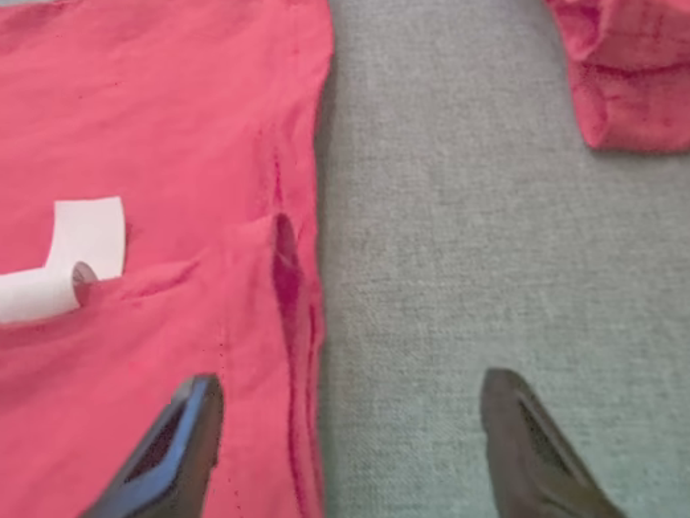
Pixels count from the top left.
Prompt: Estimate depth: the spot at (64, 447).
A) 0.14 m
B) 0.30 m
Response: A

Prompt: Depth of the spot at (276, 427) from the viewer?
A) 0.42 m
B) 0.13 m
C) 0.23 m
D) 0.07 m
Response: B

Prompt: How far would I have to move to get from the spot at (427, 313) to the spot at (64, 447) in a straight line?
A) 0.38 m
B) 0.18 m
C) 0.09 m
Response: C

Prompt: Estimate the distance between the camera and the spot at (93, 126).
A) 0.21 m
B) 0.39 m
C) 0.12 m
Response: A

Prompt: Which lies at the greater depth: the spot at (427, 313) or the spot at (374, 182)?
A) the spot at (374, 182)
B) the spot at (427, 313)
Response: A

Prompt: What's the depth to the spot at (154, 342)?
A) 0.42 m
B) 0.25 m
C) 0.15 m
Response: C

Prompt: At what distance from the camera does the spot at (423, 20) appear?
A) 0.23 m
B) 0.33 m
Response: A

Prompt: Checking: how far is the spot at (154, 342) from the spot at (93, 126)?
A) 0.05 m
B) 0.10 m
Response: B

